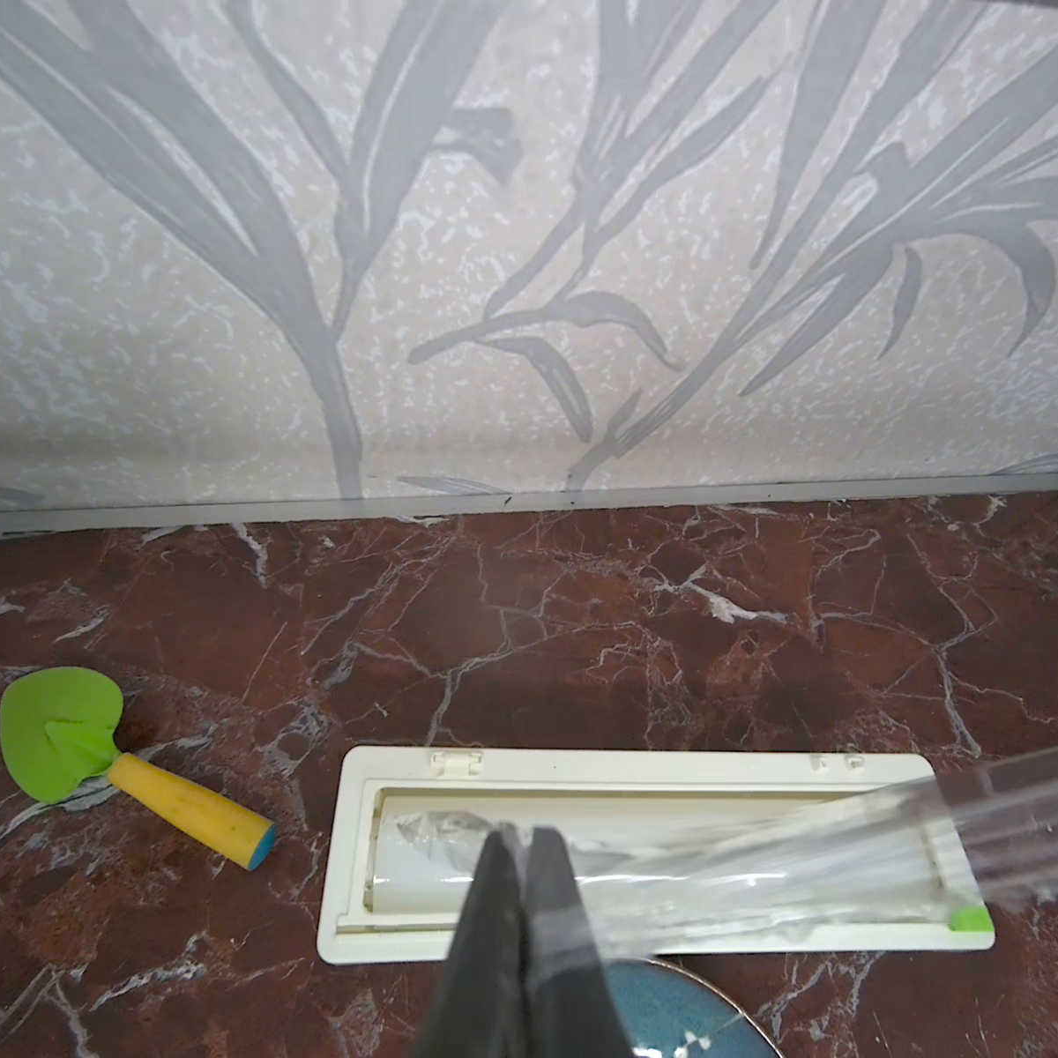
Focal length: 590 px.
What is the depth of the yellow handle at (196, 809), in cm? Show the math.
Actual size ≈ 10.5 cm
Edge pixels: (113, 763), (268, 850)
Apparent size = √((268 - 113)² + (850 - 763)²) = 178 px
Depth = focal length × actual size / apparent size = 590 × 10.5 / 178 = 34.8 cm
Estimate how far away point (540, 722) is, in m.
0.421
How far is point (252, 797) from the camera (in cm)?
37.5
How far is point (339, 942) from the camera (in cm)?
27.5
